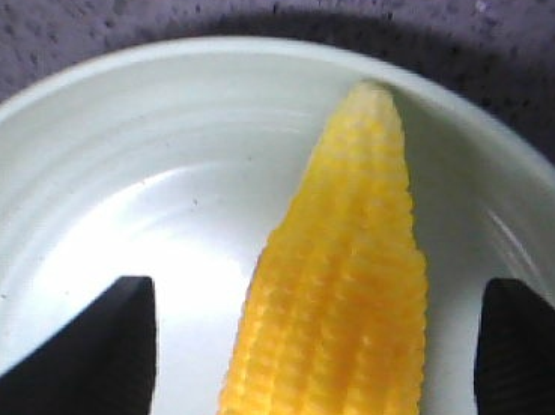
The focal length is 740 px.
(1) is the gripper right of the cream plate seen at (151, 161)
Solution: Yes
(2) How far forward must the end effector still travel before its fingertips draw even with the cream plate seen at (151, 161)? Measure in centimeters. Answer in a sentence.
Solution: Depth-wise, along the approach, the cream plate seen at (151, 161) lies in front of the fingers by 6.6 cm.
